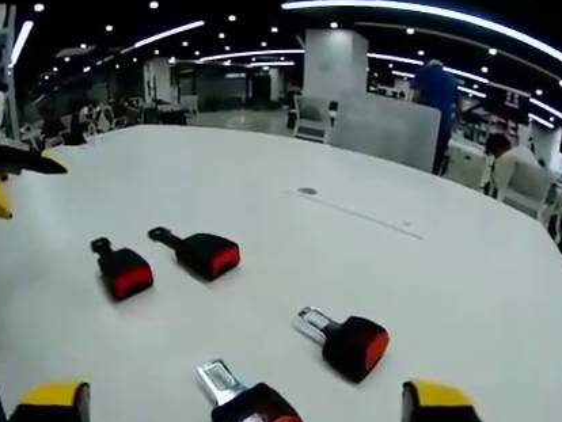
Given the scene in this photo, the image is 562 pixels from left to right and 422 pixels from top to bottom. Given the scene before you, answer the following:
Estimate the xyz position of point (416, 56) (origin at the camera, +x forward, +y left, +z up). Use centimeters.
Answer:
(546.4, -324.3, 369.3)

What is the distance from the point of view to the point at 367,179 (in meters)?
0.74

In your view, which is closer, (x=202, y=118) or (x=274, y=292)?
(x=274, y=292)

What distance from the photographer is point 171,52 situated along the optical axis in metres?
5.88

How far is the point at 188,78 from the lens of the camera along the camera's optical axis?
20.063ft

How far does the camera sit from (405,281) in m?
0.33

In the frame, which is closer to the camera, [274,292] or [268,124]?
[274,292]

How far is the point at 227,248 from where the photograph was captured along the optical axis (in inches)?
12.29

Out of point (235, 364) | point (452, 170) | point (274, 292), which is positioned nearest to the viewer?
point (235, 364)

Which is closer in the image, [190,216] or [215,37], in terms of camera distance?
[190,216]

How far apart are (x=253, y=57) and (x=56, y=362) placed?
23.944 ft

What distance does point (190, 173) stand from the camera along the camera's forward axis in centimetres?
68.2

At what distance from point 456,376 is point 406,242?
10.03 inches

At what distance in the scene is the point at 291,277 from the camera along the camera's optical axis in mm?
322

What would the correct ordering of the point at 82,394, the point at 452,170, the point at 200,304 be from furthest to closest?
the point at 452,170
the point at 200,304
the point at 82,394

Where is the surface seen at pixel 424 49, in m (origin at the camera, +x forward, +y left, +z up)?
(5.026, -3.255, 3.652)

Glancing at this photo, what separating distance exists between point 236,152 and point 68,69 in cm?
659.5

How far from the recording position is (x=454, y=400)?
0.07 metres

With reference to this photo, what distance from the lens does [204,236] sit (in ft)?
1.12

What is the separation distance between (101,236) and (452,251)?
56.8 centimetres

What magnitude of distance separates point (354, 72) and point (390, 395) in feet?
20.80

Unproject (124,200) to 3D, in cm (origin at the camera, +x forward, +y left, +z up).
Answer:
(50.7, 30.6, 3.1)

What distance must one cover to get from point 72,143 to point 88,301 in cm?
141.6
